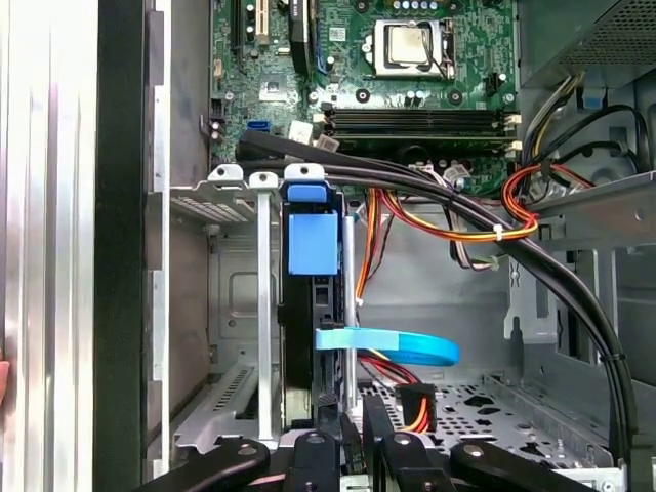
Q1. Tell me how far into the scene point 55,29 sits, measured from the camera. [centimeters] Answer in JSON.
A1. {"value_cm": 33.5}

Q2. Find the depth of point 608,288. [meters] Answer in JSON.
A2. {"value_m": 0.224}

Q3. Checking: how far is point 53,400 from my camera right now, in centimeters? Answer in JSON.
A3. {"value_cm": 32.3}

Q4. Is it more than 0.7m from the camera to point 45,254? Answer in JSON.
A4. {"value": false}

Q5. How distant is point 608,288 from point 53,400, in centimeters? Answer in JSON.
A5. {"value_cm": 40.3}

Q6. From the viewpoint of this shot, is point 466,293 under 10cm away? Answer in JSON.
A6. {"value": false}

